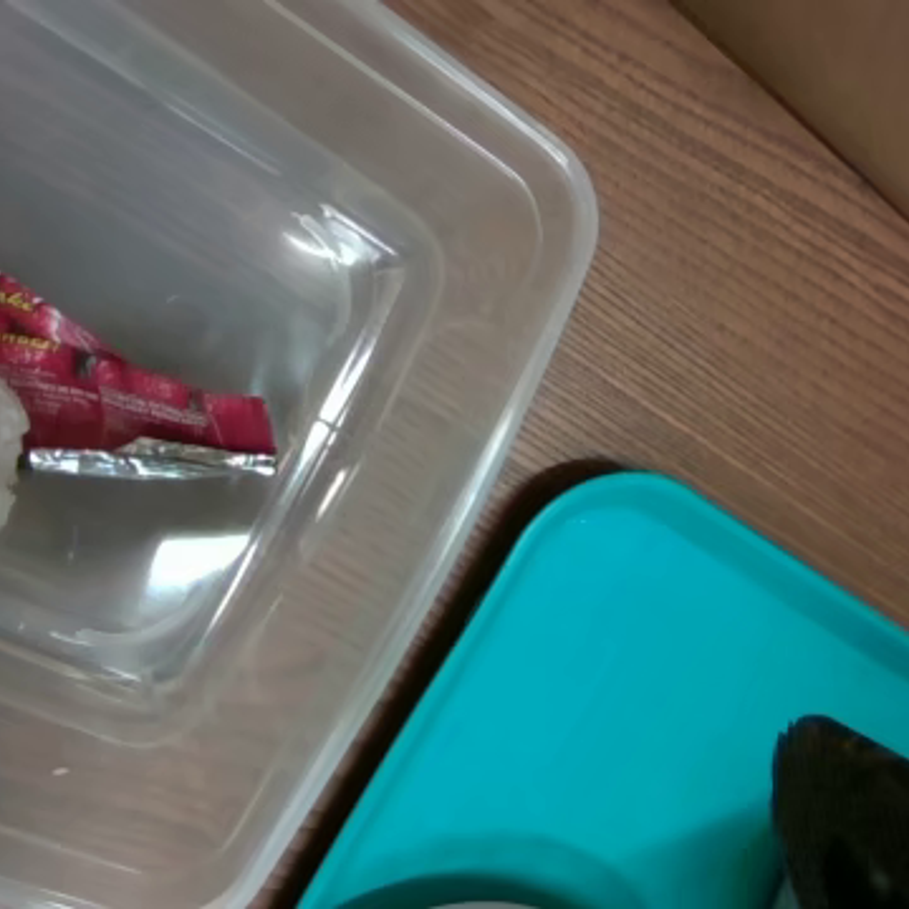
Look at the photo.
> How far am I from the teal tray at (571, 784), measured at the fingertips, in cm? Number only.
24.4
> How far am I from the red sauce packet at (122, 425), measured at the fingertips, in cm? Number only.
14.7
